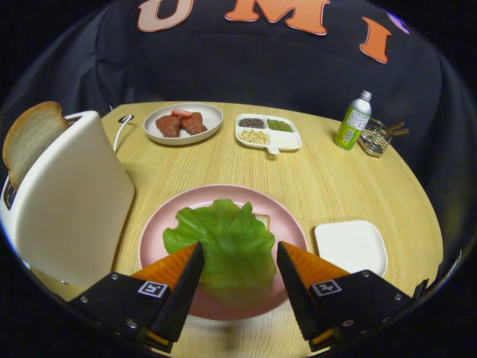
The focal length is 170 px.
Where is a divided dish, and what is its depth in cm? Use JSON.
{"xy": [289, 140], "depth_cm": 38.9}
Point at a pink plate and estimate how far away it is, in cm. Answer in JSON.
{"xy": [152, 237], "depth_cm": 17.7}
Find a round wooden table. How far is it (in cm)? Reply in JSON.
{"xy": [331, 190], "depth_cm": 30.3}
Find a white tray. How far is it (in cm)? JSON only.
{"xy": [351, 245], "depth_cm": 20.9}
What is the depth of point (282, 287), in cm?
15.4
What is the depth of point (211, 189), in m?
0.235
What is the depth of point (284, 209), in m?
0.221
